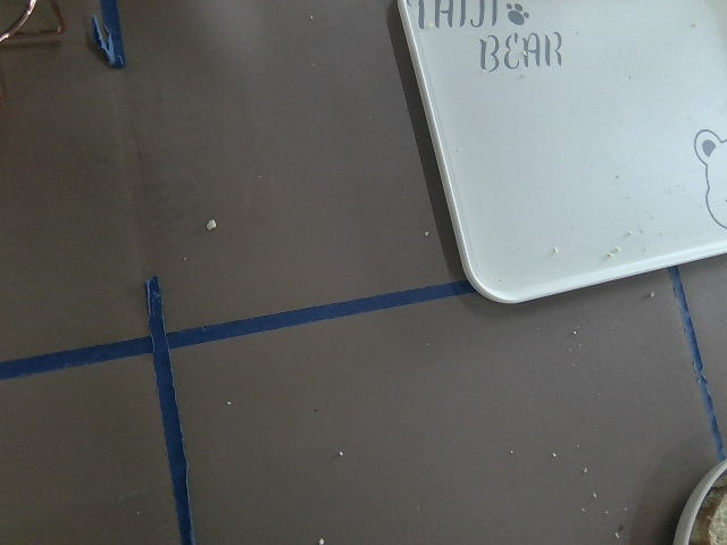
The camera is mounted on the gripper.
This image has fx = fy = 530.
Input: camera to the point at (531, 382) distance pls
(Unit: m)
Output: approximately 0.381 m
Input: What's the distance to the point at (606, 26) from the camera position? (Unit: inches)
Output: approximately 17.9 in
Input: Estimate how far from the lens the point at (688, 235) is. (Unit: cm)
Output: approximately 44.6 cm
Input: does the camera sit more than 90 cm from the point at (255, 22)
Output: no
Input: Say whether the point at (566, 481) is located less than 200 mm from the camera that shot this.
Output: no
